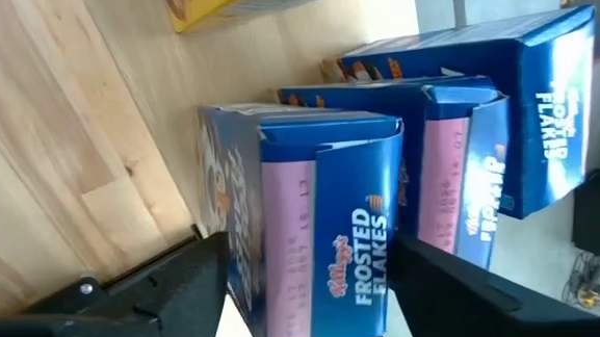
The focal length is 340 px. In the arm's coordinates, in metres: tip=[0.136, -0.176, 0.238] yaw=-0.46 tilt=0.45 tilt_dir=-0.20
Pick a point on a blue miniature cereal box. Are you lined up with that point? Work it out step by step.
Blue miniature cereal box: pixel (450, 108)
Spot straight below the gripper: (312, 244)
Gap right in the image ≈ 0.037 m
Gap up in the image ≈ 0.043 m
Image right, in the arm's axes = (cos(yaw), sin(yaw)) = (cos(-0.46), sin(-0.46)) = (0.896, -0.444)
Image up, in the arm's axes = (-sin(yaw), cos(yaw)) = (0.444, 0.896)
Move = gap right × image right + gap up × image up = 0.037 × (0.896, -0.444) + 0.043 × (0.444, 0.896) = (0.052, 0.022) m
Target = tip + move = (0.136, -0.176) + (0.052, 0.022) = (0.188, -0.154) m
Distance to move = √(0.052² + 0.022²) = 0.056 m
Lined up (within 0.02 m)? 0.056 ≥ 0.02, so no
